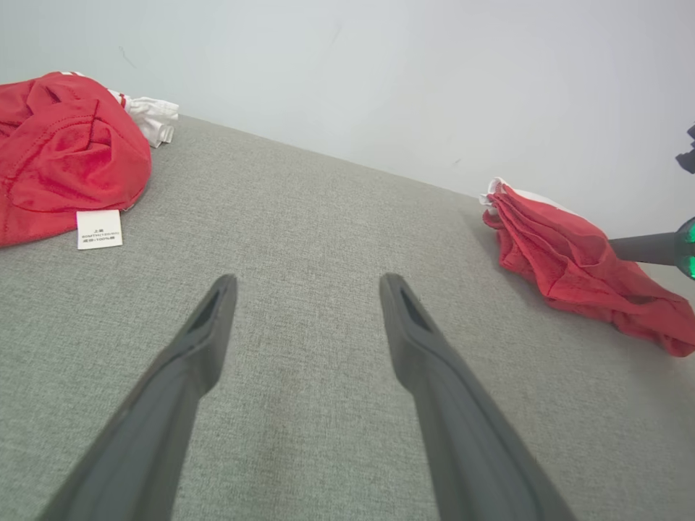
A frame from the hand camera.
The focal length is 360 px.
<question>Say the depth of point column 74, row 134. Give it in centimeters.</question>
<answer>Roughly 22.4 cm</answer>
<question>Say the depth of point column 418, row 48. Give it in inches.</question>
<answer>Roughly 21.7 in</answer>
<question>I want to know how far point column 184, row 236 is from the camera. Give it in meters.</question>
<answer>Roughly 0.239 m</answer>
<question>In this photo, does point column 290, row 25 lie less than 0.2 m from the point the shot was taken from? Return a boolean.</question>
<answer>False</answer>
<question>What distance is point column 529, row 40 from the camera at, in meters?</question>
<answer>Roughly 0.558 m</answer>
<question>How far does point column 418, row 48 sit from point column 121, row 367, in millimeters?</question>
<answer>Roughly 586 mm</answer>
